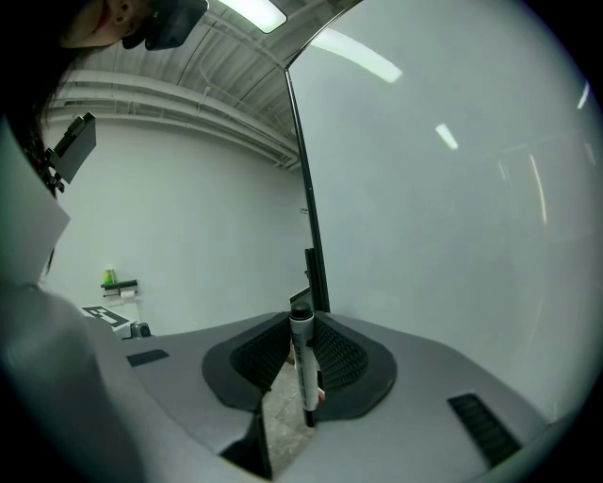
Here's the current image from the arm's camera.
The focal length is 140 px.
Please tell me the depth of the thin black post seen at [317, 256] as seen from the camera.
About 25.9 cm.
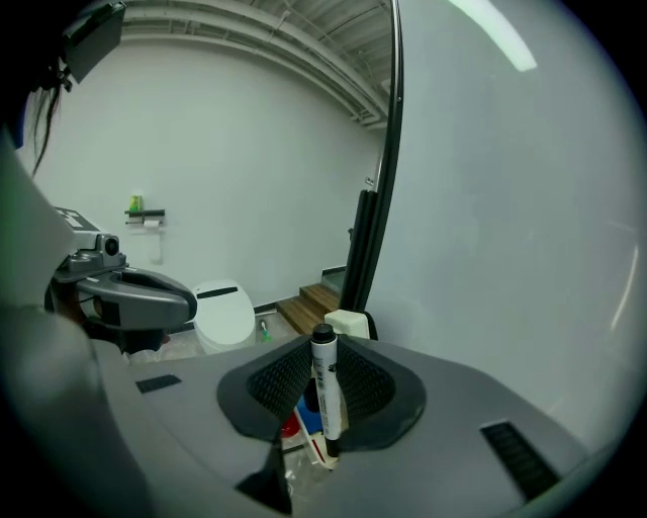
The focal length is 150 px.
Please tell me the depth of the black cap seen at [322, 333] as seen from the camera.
About 9.7 cm.
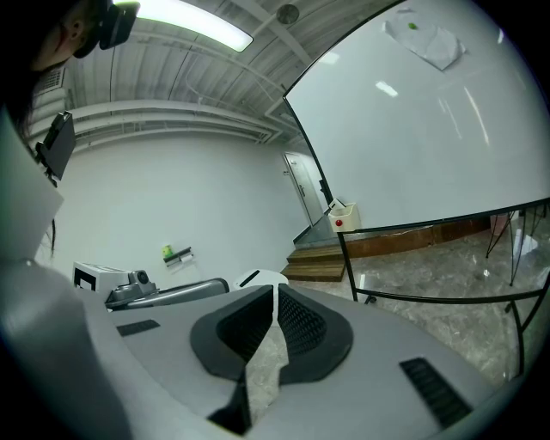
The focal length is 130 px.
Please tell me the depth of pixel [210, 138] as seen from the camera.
About 165.5 cm.
